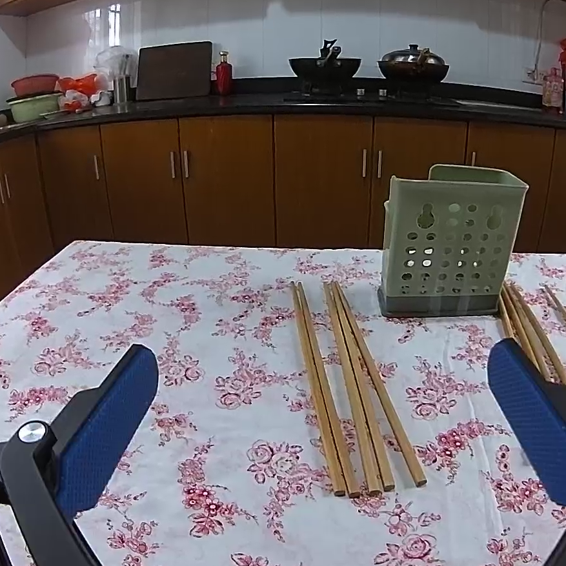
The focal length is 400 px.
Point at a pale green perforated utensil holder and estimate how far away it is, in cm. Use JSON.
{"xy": [451, 242], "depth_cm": 35.9}
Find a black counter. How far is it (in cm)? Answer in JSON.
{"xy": [325, 110], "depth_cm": 142.9}
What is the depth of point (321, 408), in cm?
27.0
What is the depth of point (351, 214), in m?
1.576
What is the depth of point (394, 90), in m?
1.665
